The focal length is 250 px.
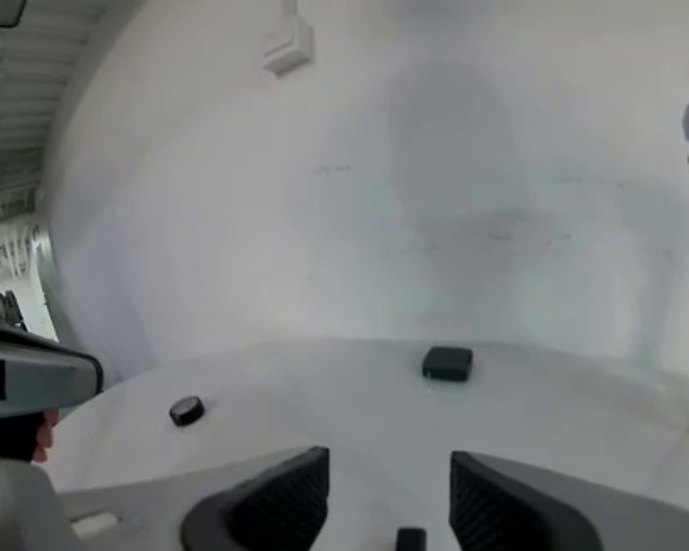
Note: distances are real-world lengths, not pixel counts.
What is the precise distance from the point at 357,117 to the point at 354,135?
3.2cm

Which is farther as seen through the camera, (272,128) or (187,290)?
(187,290)

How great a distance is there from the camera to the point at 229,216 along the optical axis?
57.5 cm

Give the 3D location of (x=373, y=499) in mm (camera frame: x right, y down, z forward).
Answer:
(17, 180, 155)

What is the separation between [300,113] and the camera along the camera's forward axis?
0.45 m

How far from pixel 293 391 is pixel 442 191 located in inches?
14.71

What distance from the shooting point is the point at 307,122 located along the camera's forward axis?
1.483 ft

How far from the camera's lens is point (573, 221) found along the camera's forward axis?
289mm

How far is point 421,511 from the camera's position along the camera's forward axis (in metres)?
0.13

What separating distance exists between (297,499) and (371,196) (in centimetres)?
42.1

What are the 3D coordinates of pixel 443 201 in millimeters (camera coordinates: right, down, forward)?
(150, -119, 375)

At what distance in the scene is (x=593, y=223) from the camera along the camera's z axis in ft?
0.90

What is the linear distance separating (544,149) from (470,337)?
1.062 ft

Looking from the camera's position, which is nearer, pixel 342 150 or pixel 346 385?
pixel 346 385

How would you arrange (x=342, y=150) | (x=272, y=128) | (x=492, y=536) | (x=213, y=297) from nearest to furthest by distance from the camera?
(x=492, y=536), (x=342, y=150), (x=272, y=128), (x=213, y=297)

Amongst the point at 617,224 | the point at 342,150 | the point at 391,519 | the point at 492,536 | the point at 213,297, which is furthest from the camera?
the point at 213,297

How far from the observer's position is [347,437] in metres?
0.23

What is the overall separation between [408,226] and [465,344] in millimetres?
220

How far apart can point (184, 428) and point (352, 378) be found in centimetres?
25.0

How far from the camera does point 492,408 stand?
225 mm

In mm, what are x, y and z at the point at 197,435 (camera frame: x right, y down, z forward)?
(-197, 193, 269)

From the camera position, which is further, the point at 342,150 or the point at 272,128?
the point at 272,128

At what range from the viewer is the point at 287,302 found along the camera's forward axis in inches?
21.50
